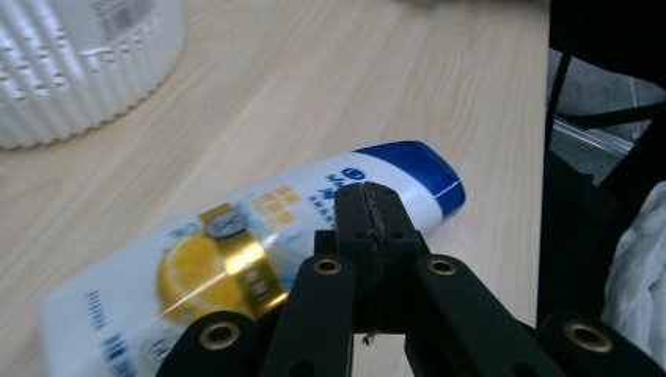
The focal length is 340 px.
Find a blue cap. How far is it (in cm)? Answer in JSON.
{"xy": [410, 154], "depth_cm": 16.5}
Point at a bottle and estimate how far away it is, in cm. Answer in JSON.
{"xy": [214, 263], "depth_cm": 11.9}
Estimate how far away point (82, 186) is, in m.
0.163
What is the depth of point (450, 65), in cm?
26.8
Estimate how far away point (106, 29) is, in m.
0.146
